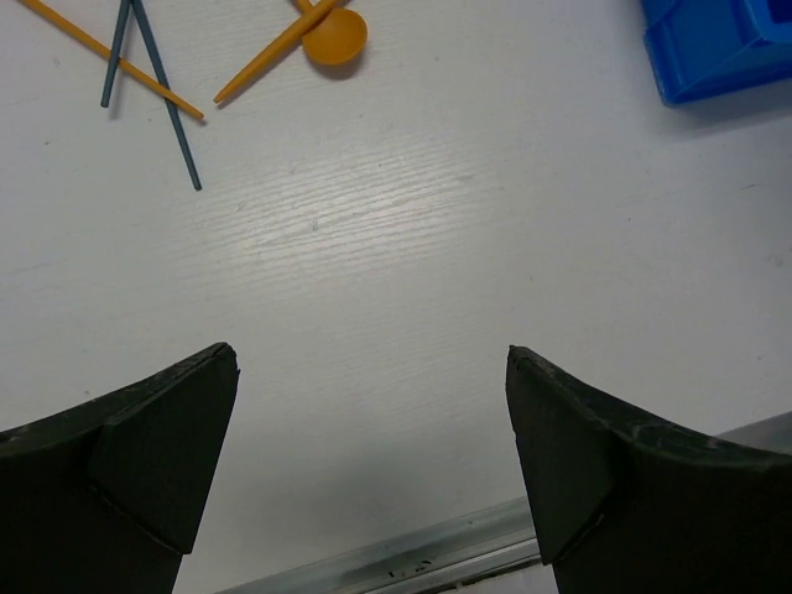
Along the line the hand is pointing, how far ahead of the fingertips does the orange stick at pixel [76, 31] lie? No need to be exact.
23 cm

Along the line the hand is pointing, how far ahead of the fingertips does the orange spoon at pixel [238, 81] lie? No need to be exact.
22 cm

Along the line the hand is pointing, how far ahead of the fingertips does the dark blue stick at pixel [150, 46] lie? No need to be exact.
23 cm

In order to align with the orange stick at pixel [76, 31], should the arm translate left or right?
left

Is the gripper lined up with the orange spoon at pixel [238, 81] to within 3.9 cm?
no

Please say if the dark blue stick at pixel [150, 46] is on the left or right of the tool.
left

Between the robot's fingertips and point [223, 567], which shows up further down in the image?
point [223, 567]

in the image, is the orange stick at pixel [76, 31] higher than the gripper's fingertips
yes

